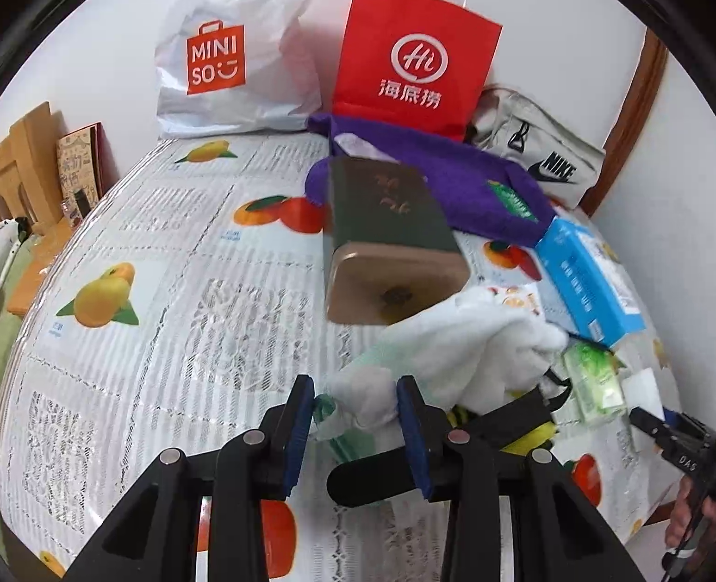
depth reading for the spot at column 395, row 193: 183 mm
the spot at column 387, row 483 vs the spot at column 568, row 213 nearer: the spot at column 387, row 483
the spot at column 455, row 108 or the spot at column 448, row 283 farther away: the spot at column 455, row 108
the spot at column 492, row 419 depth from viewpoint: 121 mm
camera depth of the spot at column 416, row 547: 102 mm
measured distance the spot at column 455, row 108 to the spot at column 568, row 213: 322 mm
